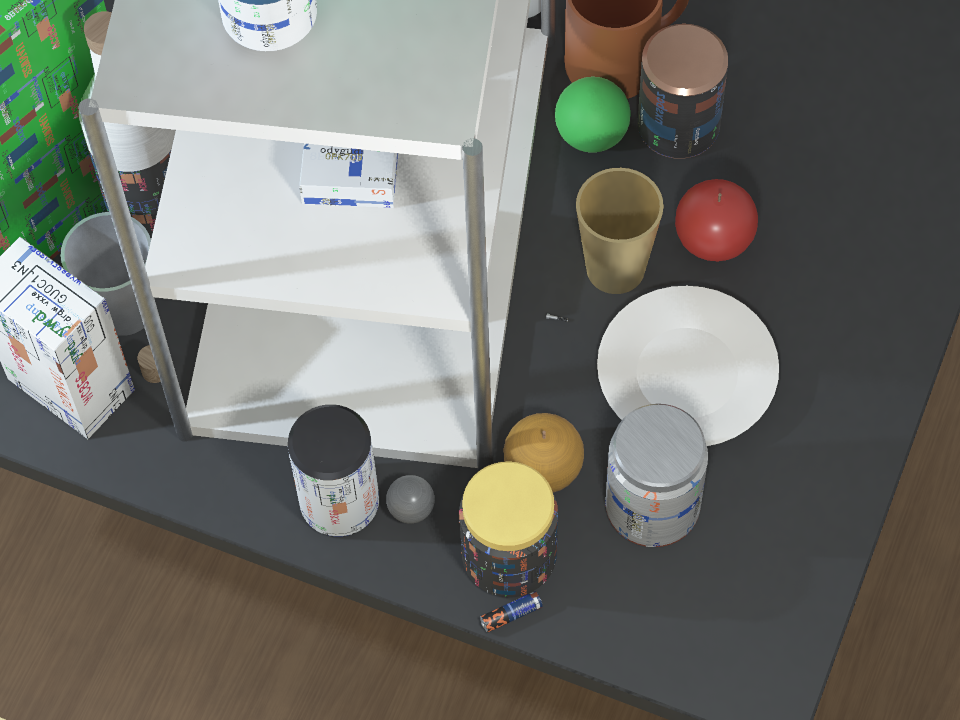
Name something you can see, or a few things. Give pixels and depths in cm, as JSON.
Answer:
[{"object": "jar", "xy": [656, 475], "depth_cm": 190.8}, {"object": "box", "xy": [59, 340], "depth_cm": 192.4}]

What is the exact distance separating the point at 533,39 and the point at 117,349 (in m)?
0.494

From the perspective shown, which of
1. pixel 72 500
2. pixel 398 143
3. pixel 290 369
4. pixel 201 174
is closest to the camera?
pixel 398 143

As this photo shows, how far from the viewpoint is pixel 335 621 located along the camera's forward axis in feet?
9.619

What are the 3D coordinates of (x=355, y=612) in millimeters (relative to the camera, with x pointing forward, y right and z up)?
(2937, -149, -303)

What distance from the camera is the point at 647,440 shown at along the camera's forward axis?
6.307ft

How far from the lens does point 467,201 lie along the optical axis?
64.95 inches

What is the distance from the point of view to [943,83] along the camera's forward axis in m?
2.213

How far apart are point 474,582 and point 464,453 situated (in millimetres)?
112

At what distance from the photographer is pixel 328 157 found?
1.850 m

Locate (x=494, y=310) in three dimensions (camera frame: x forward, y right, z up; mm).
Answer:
(2096, 12, 42)

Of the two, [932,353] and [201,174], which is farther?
[932,353]

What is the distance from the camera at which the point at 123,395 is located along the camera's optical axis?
81.65 inches

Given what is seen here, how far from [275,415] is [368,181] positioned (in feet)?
0.964

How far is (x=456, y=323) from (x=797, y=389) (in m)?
0.387

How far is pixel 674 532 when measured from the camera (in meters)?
1.986

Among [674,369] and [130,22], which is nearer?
[130,22]

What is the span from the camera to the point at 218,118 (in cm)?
161.1
